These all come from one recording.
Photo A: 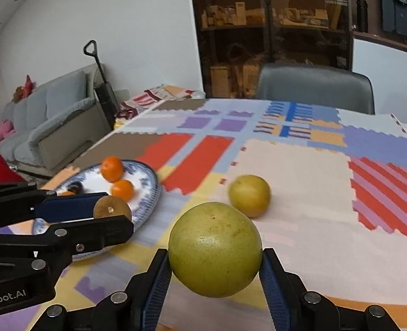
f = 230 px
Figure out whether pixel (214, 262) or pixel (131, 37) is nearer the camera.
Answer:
pixel (214, 262)
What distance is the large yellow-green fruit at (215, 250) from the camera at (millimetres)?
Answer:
around 90 millimeters
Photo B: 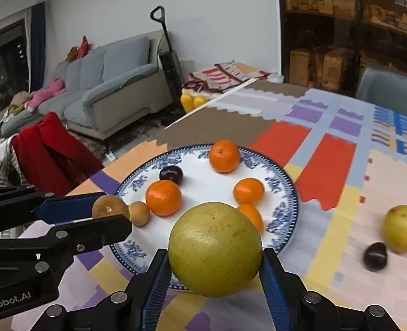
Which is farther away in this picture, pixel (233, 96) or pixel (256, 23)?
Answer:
pixel (256, 23)
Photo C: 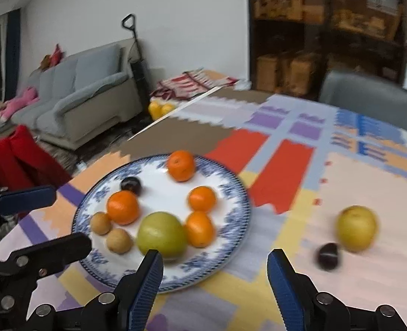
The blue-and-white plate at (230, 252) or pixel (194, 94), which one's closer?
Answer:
the blue-and-white plate at (230, 252)
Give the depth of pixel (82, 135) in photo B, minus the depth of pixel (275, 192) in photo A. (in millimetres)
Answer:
1950 millimeters
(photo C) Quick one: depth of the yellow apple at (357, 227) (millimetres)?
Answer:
around 178 millimeters
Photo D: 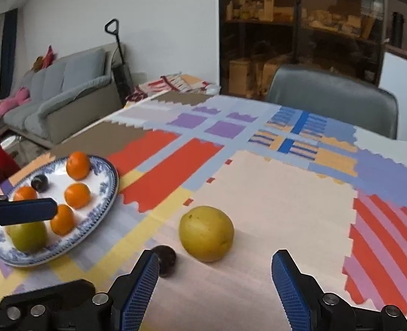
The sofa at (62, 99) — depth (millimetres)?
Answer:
around 1526 millimeters
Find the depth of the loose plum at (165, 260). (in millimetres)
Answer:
around 177 millimeters
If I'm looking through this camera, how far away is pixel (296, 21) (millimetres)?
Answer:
around 867 millimeters
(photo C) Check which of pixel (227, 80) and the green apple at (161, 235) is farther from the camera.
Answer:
pixel (227, 80)
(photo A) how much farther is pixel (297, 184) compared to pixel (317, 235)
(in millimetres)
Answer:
around 78 millimeters
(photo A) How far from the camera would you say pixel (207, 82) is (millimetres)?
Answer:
around 1355 millimeters
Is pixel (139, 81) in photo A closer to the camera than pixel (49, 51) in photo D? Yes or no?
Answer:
yes
